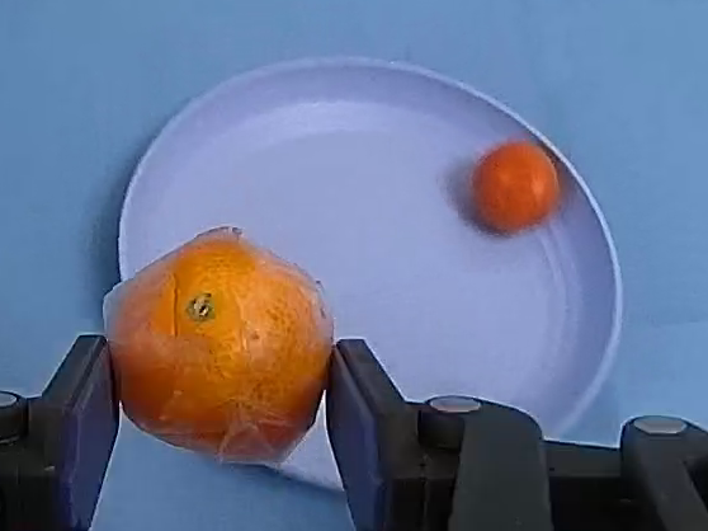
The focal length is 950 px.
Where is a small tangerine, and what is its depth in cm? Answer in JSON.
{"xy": [513, 186], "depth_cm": 38.9}
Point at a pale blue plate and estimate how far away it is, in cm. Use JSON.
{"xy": [358, 173], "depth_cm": 41.4}
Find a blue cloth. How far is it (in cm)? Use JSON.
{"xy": [701, 71], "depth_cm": 48.2}
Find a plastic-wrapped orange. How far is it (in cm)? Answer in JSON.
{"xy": [221, 347], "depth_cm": 13.2}
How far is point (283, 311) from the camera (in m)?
0.137
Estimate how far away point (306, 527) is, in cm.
31.5
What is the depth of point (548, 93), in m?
0.467
